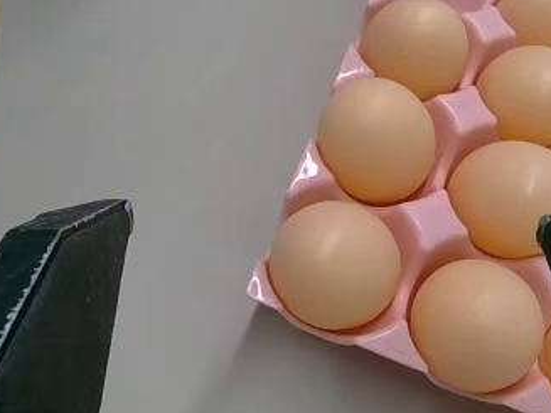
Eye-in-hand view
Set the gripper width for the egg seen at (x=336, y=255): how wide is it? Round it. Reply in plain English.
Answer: About 4 centimeters.
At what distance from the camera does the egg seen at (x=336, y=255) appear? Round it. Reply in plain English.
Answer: The camera is 19 centimeters from the egg seen at (x=336, y=255).
